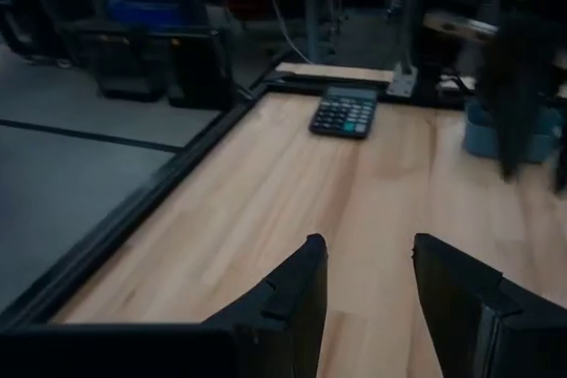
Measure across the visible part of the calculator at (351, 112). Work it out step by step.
Real size ≈ 11.5 cm
Opposite edges: (317, 108), (373, 115)
Size in pixels = √((373 - 317)² + (115 - 108)²) = 56 px
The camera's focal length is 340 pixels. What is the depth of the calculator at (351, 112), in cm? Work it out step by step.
Depth = focal length · real size / size in pixels = 340 · 11.5 / 56 = 69.8 cm
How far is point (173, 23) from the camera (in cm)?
273.9
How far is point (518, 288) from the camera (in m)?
0.068
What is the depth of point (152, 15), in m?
2.721
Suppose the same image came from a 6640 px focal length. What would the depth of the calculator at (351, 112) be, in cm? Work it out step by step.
Depth = focal length · real size / size in pixels = 6640 · 11.5 / 56 = 1363.6 cm
